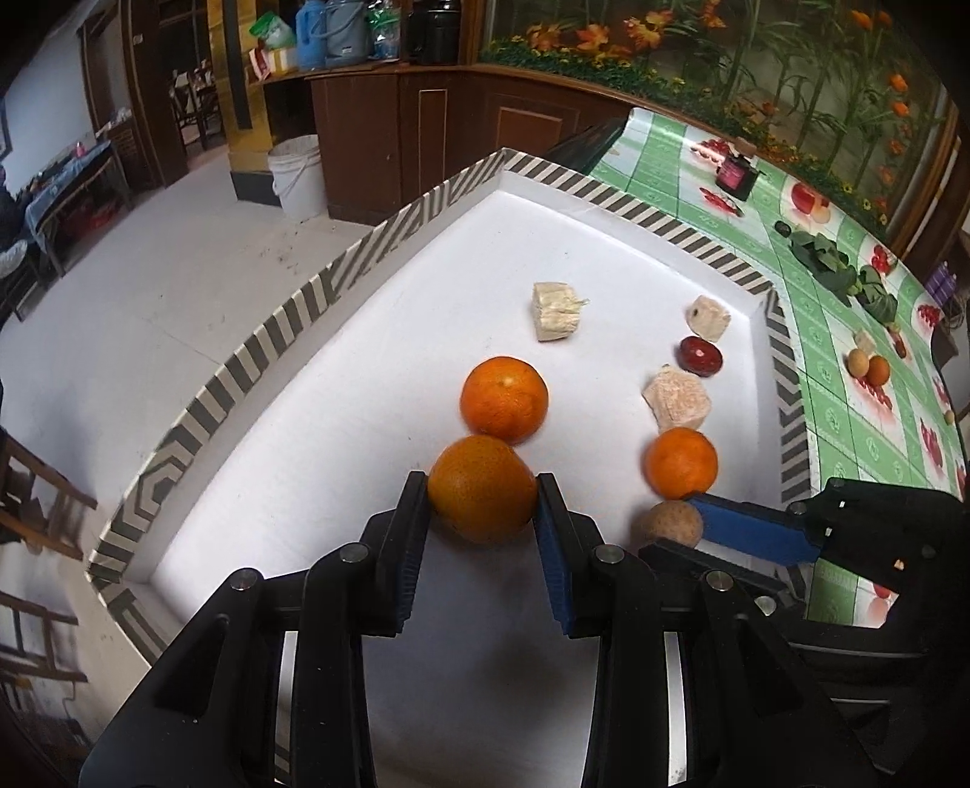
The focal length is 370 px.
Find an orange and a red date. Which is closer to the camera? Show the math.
Orange: pixel (479, 485), depth ≈ 10.3 cm
Red date: pixel (698, 357), depth ≈ 17.2 cm
Depths: 10.3 < 17.2
Closer to the camera: orange
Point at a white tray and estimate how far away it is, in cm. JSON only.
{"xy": [479, 696], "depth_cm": 9.4}
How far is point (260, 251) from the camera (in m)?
1.378
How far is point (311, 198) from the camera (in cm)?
145.0
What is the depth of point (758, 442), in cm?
16.4
